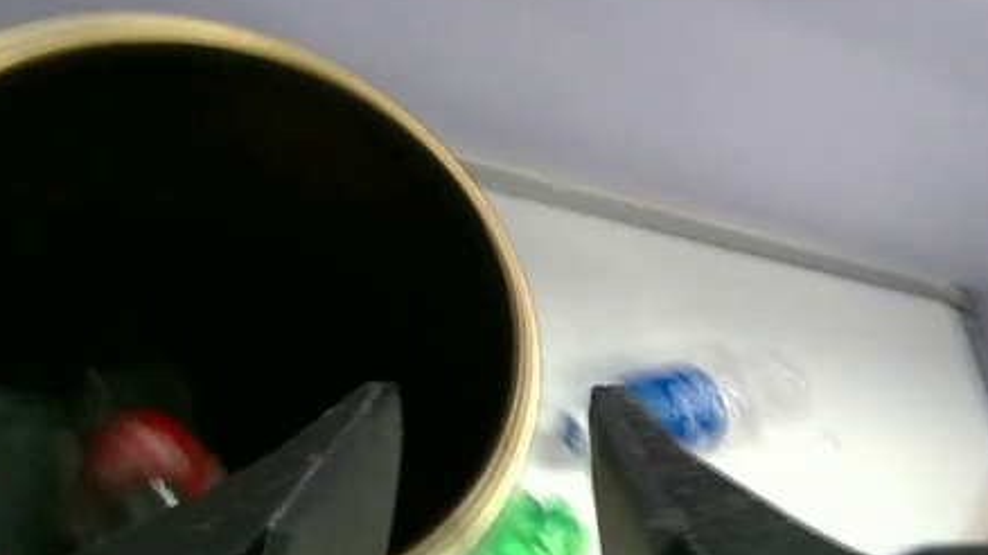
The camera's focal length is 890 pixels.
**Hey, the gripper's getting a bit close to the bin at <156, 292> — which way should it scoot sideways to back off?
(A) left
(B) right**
(B)

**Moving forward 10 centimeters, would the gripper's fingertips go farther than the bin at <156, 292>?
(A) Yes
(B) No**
(B)

